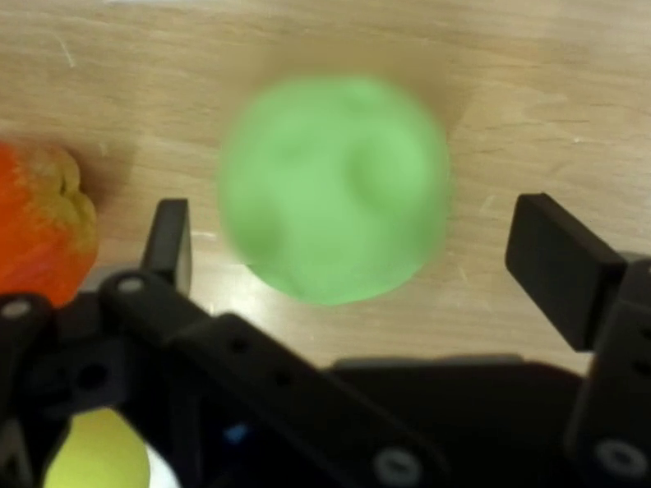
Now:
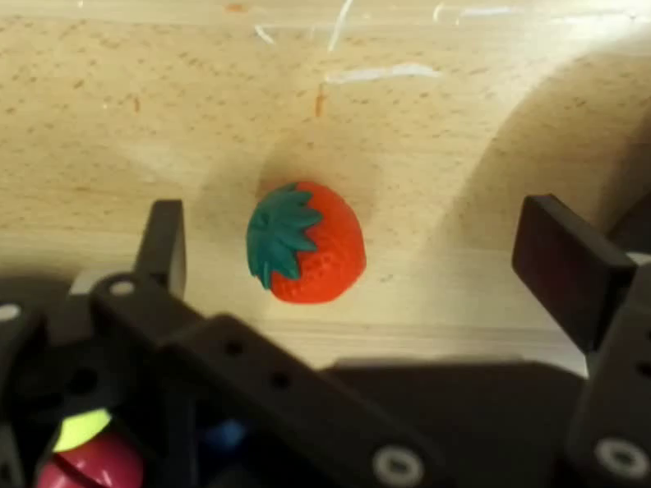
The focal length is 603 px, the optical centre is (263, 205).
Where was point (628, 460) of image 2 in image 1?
on the gripper
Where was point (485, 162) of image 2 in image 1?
out of view
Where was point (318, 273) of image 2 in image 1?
out of view
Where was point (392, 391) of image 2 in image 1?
on the gripper
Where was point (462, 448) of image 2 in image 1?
on the gripper
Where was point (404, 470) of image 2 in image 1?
on the gripper
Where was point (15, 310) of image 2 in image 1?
on the gripper
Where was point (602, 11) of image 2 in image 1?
out of view
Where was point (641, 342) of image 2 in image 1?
on the gripper
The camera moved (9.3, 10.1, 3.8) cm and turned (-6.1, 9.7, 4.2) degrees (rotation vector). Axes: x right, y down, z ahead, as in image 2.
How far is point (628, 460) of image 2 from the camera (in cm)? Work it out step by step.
In image 1: it moves with the camera, so can't triangulate
Depth ≈ 6.8 cm
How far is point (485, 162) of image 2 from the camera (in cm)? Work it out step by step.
In image 1: out of view, so can't triangulate
Depth ≈ 23.3 cm
